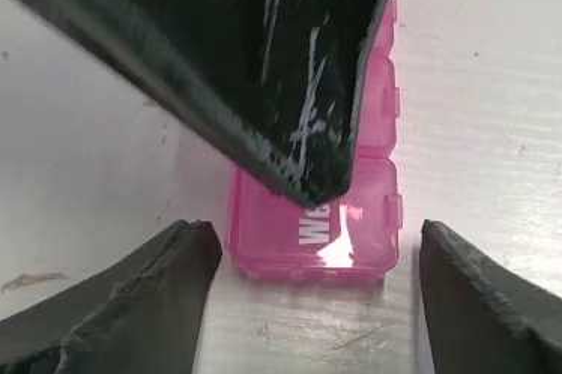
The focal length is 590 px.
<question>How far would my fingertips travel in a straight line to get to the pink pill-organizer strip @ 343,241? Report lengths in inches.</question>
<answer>0.8</answer>
